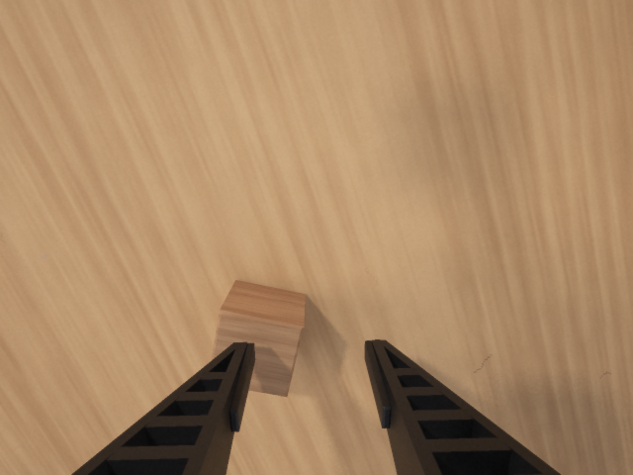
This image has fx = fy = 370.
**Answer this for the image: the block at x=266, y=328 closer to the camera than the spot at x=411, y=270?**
yes

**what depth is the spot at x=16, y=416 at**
~15.2cm

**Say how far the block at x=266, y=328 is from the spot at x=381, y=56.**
~9.4cm

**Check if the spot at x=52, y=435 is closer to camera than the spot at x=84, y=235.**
no

